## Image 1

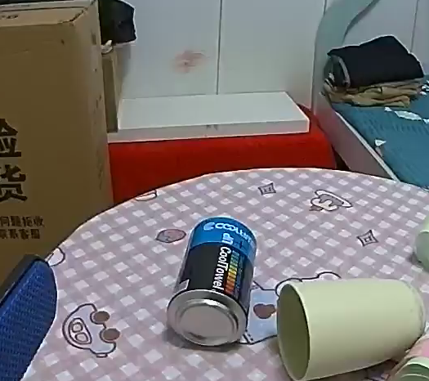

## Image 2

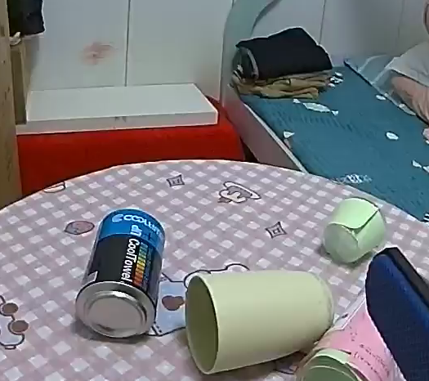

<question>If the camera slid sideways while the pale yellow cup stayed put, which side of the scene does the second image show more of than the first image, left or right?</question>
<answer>right</answer>
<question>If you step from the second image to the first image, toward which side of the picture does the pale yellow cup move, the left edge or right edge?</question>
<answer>right edge</answer>
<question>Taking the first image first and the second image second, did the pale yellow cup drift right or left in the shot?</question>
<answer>left</answer>
